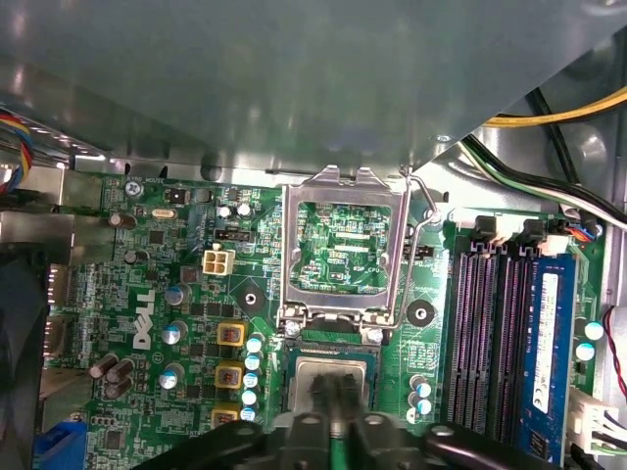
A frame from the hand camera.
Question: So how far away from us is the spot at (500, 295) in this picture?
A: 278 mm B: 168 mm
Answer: B

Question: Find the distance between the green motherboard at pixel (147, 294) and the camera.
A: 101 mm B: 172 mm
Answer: B

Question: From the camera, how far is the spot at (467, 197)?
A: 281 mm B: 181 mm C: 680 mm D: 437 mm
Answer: B

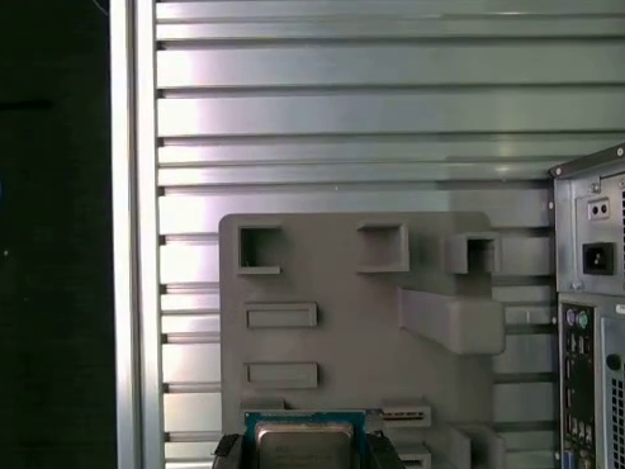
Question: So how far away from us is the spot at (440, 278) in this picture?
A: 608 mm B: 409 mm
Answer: B

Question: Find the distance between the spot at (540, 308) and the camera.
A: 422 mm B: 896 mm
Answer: A

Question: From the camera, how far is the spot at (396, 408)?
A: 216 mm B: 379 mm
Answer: B

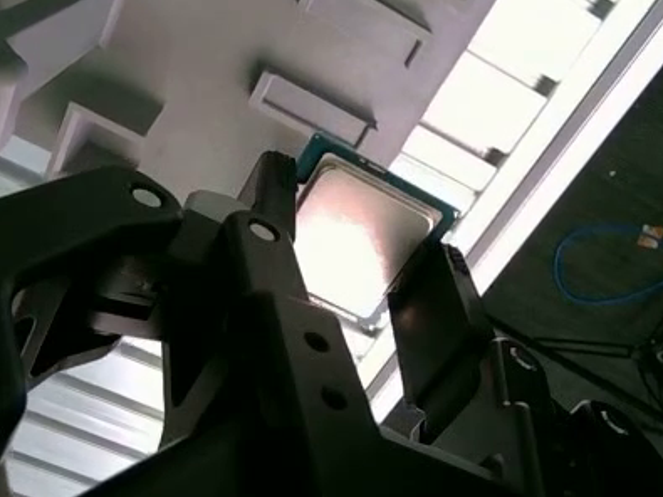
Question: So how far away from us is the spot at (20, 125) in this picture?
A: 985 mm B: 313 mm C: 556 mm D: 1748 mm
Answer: B

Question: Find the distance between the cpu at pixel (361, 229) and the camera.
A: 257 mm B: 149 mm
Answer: B

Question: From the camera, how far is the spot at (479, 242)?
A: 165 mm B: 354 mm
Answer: B

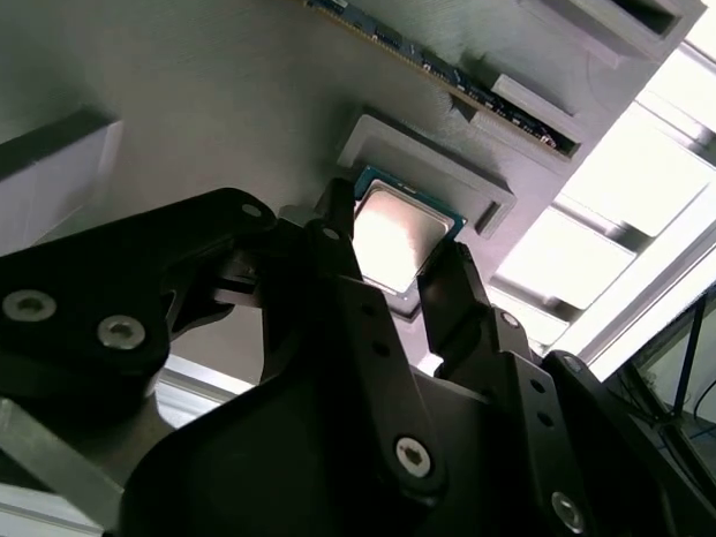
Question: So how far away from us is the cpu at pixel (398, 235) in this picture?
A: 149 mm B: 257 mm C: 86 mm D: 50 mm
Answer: A

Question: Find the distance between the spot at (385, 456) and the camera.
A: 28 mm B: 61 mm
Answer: B

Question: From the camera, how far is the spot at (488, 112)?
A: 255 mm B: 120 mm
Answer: B

